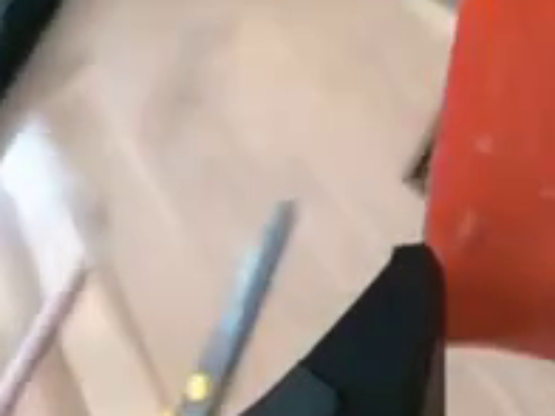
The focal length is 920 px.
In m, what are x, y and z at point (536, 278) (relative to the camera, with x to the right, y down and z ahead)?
(0.029, 0.008, 0.101)

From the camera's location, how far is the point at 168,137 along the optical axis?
439 millimetres

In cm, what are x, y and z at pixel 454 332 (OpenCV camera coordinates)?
(2.1, 1.4, 10.5)

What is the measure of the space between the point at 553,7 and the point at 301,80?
0.290 meters

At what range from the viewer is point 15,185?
21.33 inches

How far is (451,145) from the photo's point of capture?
0.097 m

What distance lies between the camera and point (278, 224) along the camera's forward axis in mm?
366

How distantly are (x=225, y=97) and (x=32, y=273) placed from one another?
15.9 centimetres

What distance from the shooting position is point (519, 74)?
0.092 metres

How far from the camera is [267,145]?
0.384 meters

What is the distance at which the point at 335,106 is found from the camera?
0.358 m

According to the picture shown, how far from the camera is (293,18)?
1.277 feet

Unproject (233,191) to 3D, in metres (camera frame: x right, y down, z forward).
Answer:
(-0.017, -0.008, 0.393)

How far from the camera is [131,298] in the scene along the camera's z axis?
0.432 m
